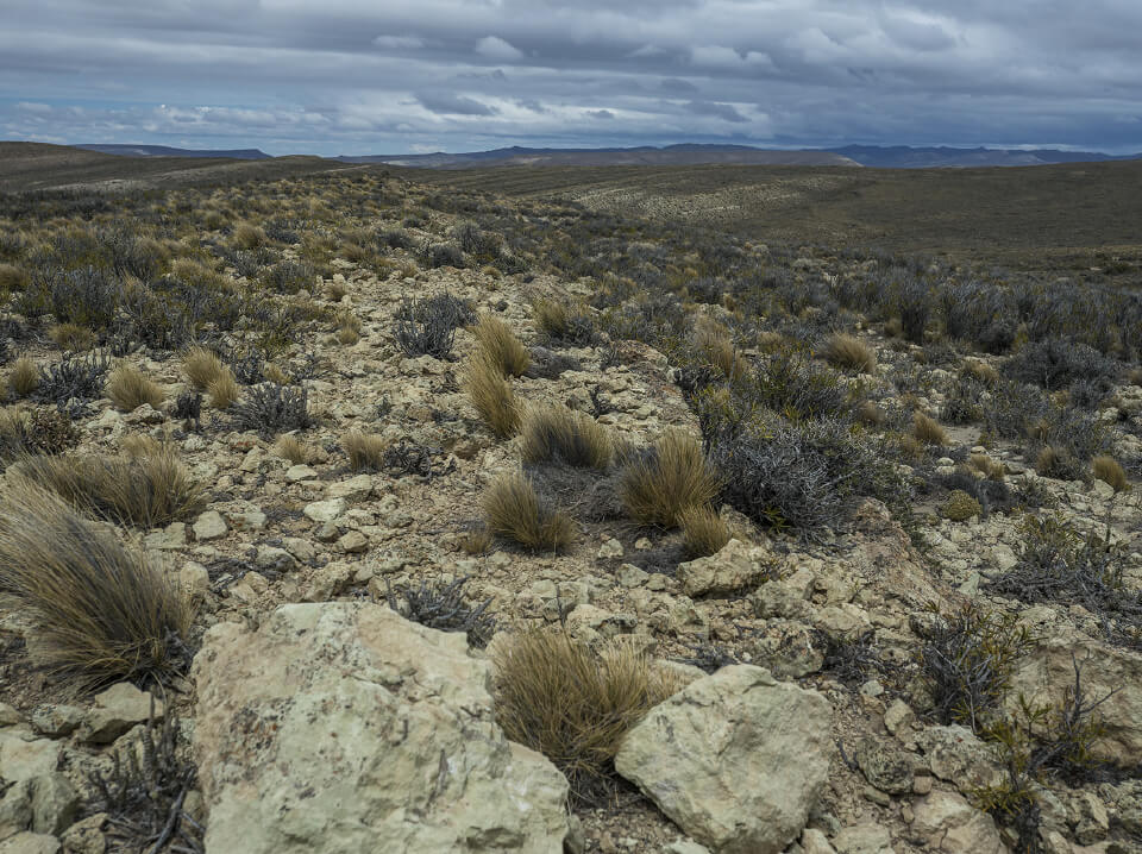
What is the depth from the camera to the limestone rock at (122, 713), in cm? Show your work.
Edge pixels: (83, 739), (161, 700)
Actual span across the view ≈ 27.7 cm
Span in the image = sqrt((161 - 83)^2 + (739 - 700)^2) = 87 px
Focal length ≈ 630 px
Depth = focal length * actual span / span in the image = 630 * 27.7 / 87 = 200.6 cm
